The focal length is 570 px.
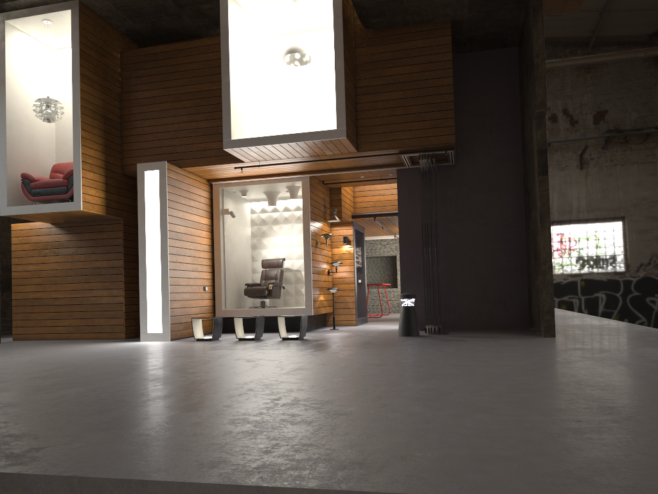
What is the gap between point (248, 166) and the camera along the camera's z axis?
32.9ft

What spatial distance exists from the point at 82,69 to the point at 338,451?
361 inches

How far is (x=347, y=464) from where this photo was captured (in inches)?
93.5

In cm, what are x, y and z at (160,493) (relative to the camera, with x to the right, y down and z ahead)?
(-66, 85, 223)

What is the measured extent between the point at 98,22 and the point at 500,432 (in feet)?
33.3

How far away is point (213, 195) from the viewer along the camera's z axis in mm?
11455

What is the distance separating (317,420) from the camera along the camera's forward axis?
321cm

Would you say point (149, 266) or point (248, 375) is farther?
point (149, 266)

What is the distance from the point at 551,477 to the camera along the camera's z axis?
2.13 m

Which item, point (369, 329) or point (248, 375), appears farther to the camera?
point (369, 329)

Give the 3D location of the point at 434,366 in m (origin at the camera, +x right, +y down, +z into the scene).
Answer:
(1.00, 0.86, 5.40)

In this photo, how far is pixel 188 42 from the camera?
10277mm

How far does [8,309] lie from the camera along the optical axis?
1333 cm

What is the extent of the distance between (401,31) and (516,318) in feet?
17.4

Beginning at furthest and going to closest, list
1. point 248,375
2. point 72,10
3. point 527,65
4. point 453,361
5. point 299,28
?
point 299,28 → point 72,10 → point 527,65 → point 453,361 → point 248,375

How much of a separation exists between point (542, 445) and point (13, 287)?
36.2ft

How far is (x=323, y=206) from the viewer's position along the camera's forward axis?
12.1m

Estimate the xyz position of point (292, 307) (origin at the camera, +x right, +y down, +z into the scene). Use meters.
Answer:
(-0.74, 0.65, 11.45)

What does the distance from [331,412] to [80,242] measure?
878 centimetres

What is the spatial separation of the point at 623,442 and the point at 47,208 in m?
9.40

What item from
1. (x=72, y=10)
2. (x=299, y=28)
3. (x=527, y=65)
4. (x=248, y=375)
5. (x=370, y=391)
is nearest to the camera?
(x=370, y=391)

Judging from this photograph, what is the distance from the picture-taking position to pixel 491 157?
10336 millimetres

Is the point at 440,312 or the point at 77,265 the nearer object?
the point at 440,312
